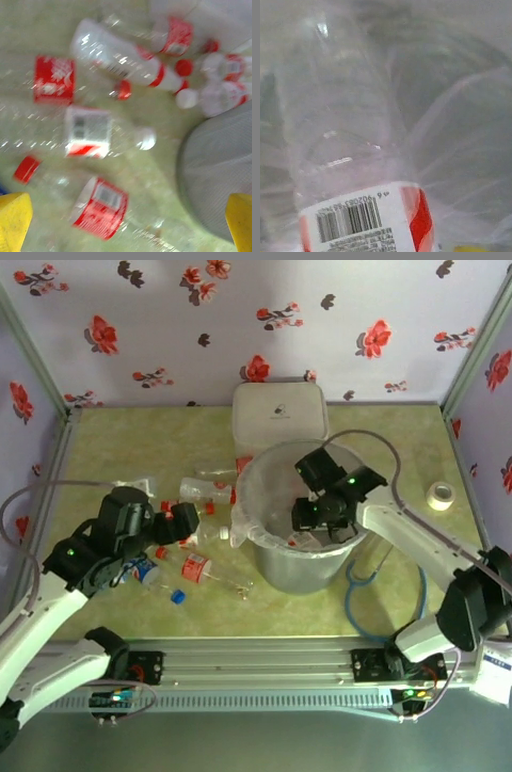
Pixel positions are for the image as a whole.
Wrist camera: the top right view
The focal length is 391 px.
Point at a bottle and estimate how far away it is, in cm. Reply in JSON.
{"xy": [364, 245], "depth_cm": 16.2}
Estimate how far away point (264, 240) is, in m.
0.266
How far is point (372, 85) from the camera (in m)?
0.210
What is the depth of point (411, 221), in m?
0.166
